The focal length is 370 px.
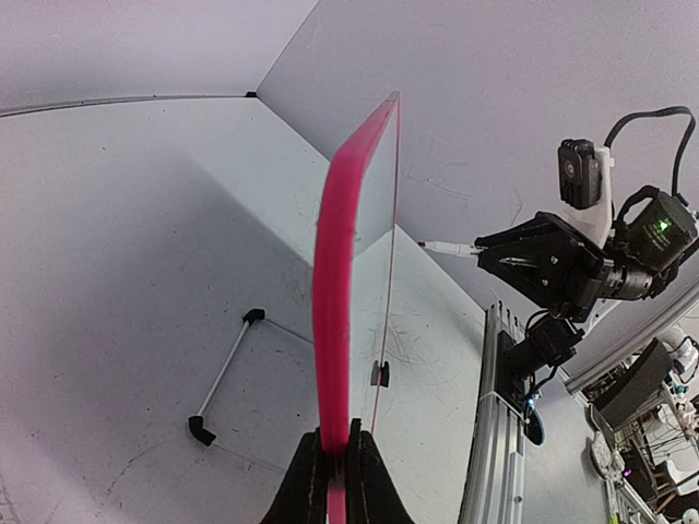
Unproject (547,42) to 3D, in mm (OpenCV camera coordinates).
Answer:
(397, -407, 554)

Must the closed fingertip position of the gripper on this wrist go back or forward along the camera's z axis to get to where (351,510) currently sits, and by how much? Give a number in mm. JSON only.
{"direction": "back", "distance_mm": 28}

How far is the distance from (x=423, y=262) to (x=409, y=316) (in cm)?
19.6

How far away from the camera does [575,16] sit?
51.2 centimetres

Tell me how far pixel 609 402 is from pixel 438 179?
970mm

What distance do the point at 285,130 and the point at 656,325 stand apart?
0.95 metres

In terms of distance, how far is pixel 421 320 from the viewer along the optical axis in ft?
1.86

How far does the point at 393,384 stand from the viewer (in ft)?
1.40

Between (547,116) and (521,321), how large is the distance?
44.9 cm

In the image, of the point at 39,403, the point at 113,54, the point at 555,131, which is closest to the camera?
the point at 39,403

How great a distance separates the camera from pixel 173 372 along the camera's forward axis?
277 mm

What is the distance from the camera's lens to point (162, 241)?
14.26 inches

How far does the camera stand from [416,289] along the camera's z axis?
24.74 inches

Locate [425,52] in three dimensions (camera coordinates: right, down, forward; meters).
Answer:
(0.170, -0.404, 0.656)

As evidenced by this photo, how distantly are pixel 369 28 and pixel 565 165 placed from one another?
1.912 ft

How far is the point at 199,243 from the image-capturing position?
0.39 metres

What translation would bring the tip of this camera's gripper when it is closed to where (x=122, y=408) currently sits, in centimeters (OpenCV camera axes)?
(-16.2, 6.3, 13.5)

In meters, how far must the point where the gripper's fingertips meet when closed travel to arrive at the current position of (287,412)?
0.25

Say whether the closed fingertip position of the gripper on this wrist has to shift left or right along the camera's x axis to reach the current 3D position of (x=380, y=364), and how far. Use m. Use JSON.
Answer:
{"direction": "right", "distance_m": 0.048}

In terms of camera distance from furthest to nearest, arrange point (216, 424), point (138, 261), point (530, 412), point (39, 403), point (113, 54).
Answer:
1. point (530, 412)
2. point (113, 54)
3. point (138, 261)
4. point (216, 424)
5. point (39, 403)

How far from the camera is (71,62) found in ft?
1.21

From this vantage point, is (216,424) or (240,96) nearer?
(216,424)

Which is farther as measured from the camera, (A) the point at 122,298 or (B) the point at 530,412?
(B) the point at 530,412

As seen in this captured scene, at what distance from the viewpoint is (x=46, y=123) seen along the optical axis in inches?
13.58

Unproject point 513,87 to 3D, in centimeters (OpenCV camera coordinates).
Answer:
(33.5, -32.2, 61.5)

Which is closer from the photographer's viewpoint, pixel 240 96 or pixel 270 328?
pixel 270 328

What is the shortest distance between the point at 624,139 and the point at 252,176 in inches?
27.45
